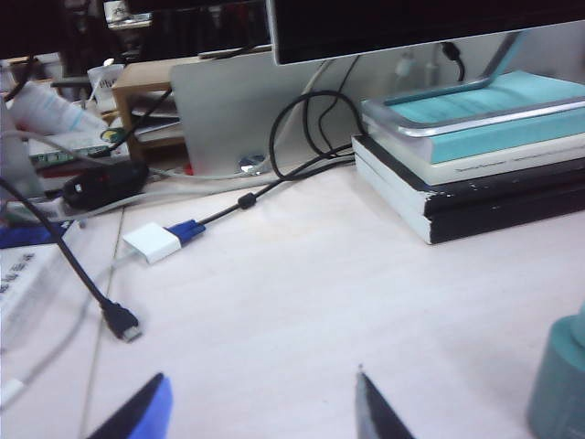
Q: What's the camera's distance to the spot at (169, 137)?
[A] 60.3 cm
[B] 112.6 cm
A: [A] 60.3 cm
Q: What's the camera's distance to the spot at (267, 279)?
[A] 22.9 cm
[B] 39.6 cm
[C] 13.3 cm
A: [B] 39.6 cm
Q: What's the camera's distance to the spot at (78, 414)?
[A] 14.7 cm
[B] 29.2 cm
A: [B] 29.2 cm
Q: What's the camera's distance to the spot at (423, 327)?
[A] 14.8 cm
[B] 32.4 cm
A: [B] 32.4 cm
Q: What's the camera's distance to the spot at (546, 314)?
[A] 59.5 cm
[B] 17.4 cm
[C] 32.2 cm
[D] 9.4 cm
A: [C] 32.2 cm
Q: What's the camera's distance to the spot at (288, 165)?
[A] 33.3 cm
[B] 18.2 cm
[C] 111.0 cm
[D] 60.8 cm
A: [D] 60.8 cm
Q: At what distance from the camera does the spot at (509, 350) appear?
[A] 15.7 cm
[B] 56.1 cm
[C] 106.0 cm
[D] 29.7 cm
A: [D] 29.7 cm
